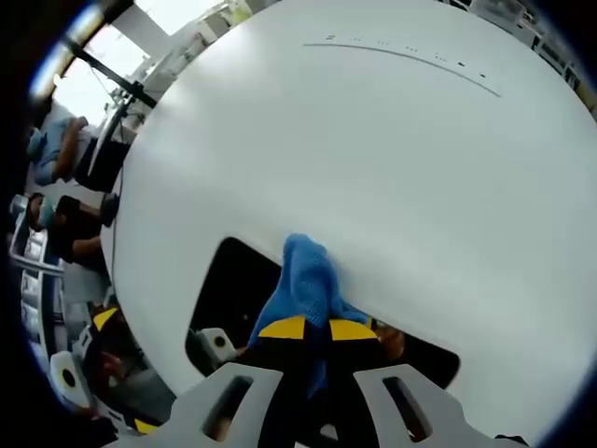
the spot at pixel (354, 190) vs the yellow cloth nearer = not in frame
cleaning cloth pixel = (302, 280)
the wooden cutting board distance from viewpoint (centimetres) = not found
